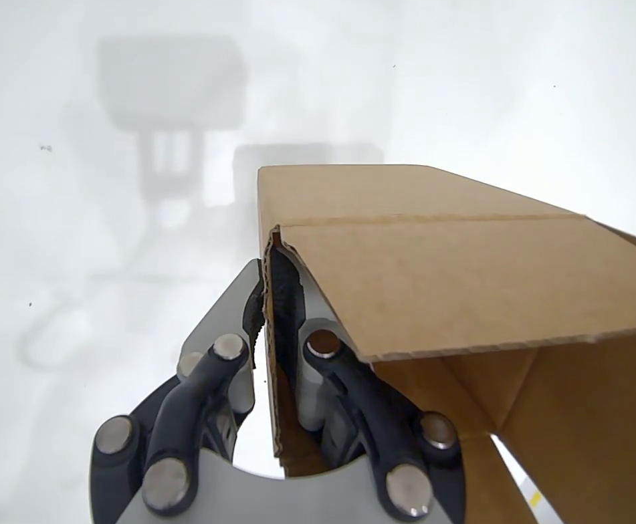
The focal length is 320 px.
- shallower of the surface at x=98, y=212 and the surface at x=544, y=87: surface at x=98, y=212
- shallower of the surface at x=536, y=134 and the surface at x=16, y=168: surface at x=16, y=168
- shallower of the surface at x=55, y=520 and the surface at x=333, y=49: surface at x=333, y=49
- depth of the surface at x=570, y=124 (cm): 23.1
